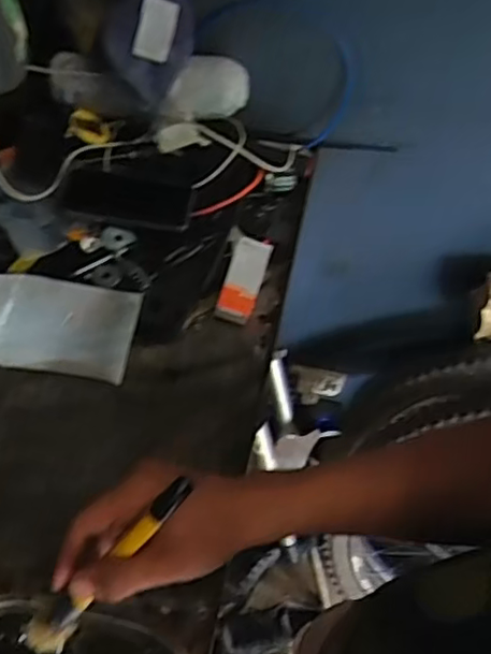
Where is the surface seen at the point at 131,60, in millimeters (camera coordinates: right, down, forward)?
(-143, -332, 850)

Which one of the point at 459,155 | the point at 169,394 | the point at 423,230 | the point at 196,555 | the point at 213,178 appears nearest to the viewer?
the point at 196,555

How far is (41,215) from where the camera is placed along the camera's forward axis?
2.515 ft

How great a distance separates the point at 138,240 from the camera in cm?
76.7

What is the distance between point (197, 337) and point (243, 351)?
0.058m

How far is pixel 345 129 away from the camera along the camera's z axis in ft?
3.110

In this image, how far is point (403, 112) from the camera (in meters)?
0.922

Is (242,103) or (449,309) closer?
(242,103)

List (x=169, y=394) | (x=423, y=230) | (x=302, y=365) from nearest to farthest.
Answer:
(x=169, y=394)
(x=423, y=230)
(x=302, y=365)

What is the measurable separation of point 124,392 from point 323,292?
0.601 m

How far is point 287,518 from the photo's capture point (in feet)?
1.494

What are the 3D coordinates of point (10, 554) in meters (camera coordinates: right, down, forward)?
(-0.216, 0.209, 0.603)

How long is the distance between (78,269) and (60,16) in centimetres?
37.0

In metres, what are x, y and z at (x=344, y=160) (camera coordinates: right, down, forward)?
(0.141, -0.239, 0.996)

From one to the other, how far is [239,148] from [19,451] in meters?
0.451

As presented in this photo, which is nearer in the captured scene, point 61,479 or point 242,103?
point 61,479

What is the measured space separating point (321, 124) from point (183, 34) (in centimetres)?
22.5

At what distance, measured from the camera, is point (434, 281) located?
3.837 feet

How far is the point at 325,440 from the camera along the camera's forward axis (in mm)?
1224

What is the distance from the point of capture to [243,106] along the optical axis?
896mm

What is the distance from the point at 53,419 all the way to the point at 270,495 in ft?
0.992

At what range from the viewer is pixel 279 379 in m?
1.245

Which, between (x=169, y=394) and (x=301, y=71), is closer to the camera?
(x=169, y=394)
